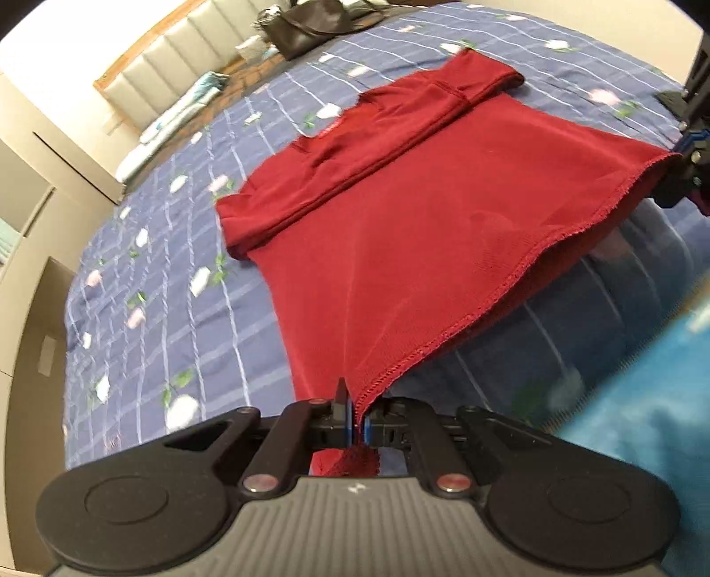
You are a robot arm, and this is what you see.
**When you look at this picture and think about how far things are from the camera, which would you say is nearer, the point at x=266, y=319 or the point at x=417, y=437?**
the point at x=417, y=437

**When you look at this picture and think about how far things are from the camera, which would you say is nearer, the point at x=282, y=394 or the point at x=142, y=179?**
the point at x=282, y=394

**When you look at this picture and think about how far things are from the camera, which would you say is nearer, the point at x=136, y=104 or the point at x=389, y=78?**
the point at x=389, y=78

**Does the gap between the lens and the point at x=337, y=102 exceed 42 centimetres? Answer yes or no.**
yes

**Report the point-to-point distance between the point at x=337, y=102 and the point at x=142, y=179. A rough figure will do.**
99 centimetres

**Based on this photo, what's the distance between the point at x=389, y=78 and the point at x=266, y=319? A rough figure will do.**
51 centimetres

